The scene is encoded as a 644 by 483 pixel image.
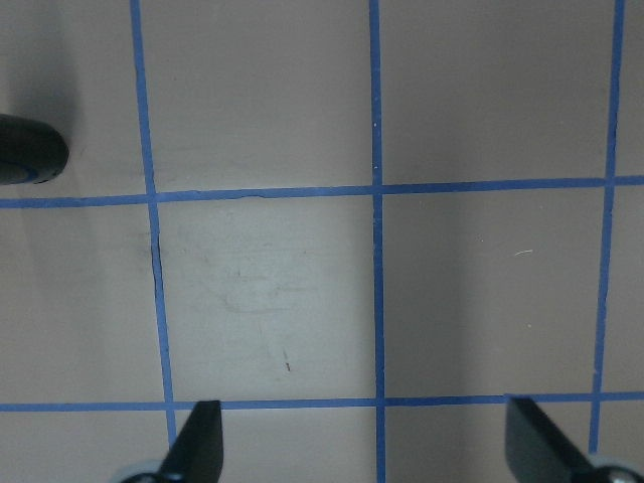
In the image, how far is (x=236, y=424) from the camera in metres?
0.533

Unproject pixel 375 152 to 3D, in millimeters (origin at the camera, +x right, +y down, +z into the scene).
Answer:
(51, -91, 483)

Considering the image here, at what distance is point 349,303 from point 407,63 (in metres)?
0.256

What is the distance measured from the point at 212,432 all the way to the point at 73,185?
448mm

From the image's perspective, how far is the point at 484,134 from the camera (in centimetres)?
47.8

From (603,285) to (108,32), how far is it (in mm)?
581

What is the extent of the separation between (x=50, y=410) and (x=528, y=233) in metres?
0.572

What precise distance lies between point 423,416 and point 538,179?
287 millimetres

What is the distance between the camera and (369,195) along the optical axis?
49.0cm

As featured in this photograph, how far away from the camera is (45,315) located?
1.703 feet

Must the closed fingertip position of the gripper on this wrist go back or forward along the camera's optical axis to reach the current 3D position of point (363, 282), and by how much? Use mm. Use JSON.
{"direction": "forward", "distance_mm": 344}

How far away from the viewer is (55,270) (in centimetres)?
51.1

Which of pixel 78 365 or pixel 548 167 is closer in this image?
pixel 548 167

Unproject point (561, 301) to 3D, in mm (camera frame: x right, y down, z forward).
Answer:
(254, 66, 502)

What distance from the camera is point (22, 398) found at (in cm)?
53.5

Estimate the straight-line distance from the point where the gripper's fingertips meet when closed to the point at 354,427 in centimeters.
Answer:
40.0

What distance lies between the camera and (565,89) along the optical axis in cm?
46.9

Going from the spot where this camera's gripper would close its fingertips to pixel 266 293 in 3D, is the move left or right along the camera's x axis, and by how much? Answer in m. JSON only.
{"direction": "left", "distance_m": 0.078}

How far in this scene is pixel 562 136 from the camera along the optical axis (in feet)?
1.561

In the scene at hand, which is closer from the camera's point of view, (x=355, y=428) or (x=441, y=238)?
(x=441, y=238)

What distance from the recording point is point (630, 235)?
0.489 meters

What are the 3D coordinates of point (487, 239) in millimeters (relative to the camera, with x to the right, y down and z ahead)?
(171, -1, 494)

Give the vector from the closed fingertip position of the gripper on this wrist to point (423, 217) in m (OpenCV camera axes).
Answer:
(0.090, -0.082, 0.332)

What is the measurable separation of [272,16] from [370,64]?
11.0 centimetres

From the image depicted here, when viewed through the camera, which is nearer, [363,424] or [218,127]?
[218,127]
